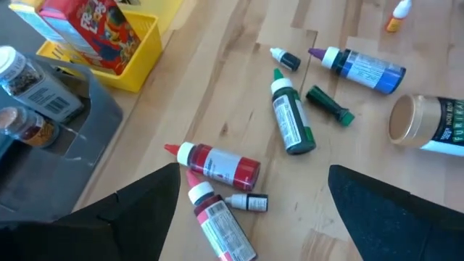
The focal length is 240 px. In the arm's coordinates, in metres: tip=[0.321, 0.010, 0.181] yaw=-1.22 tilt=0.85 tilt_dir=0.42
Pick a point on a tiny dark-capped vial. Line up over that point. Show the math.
Tiny dark-capped vial: at (246, 201)
Where the gripper would land: (255, 223)
Gap right in the image ≈ -0.010 m
Gap up in the image ≈ 0.020 m
Image right, in the arm's axes = (cos(yaw), sin(yaw)) = (cos(-1.22), sin(-1.22)) = (0.344, -0.939)
Image up, in the arm's axes = (-sin(yaw), cos(yaw)) = (0.939, 0.344)
Move = gap right · image right + gap up · image up = -0.010 · (0.344, -0.939) + 0.020 · (0.939, 0.344) = (0.015, 0.016) m
New position = tip + move = (0.321, 0.010) + (0.015, 0.016) = (0.336, 0.026) m
Length of the move = √(0.015² + 0.016²) = 0.022 m
Lined up before moving (within 0.02 m)? 0.022 ≥ 0.02, so no
